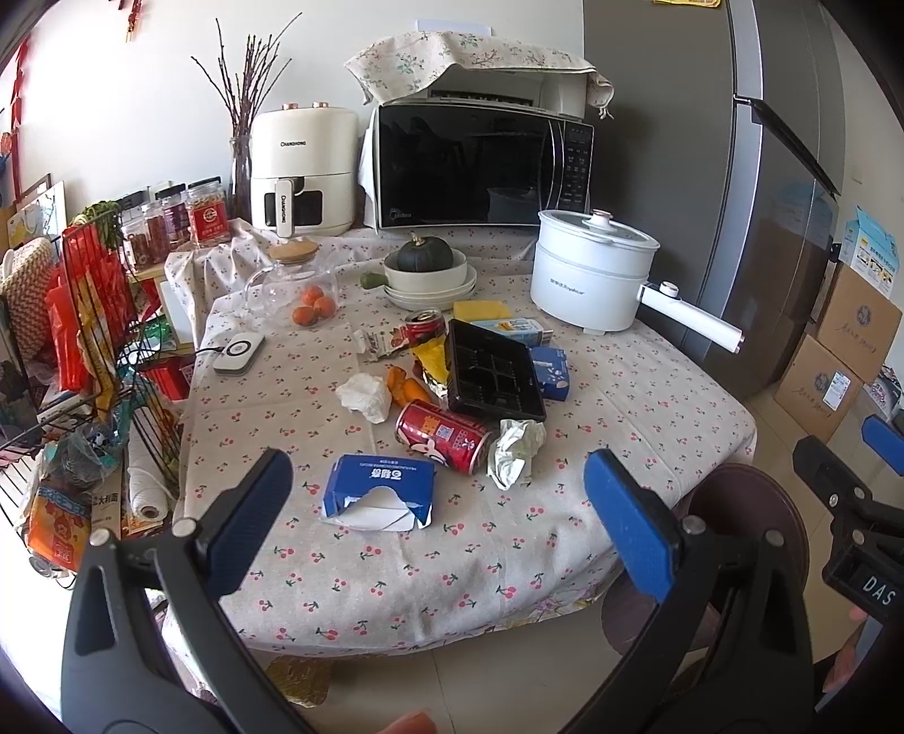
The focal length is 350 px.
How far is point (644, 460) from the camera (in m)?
0.326
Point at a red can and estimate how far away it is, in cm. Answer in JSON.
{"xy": [442, 436], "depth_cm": 31.7}
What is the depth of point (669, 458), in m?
0.325
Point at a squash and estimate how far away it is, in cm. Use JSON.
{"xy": [425, 266], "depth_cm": 57.8}
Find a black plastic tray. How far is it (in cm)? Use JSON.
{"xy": [493, 371], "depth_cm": 38.2}
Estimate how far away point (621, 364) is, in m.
0.491
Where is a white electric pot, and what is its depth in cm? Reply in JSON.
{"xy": [594, 277], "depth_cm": 51.1}
